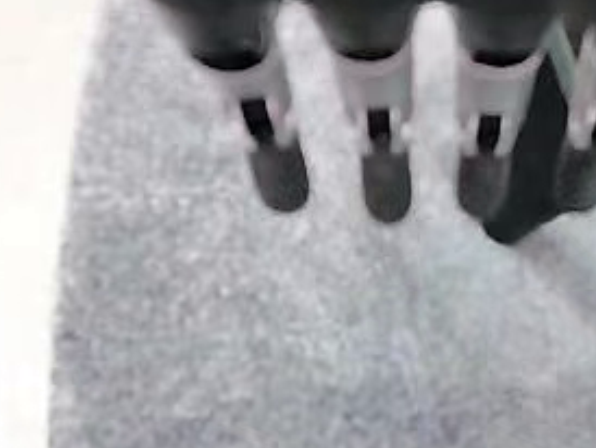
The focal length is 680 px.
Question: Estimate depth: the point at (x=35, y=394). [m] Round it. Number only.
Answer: 0.63

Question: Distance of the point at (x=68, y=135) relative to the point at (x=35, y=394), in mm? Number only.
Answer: 256

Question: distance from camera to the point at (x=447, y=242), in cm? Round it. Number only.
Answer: 68

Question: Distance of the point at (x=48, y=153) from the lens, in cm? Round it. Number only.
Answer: 73

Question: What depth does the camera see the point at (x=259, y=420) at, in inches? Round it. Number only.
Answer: 23

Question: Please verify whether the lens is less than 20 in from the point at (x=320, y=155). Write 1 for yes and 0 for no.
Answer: 0

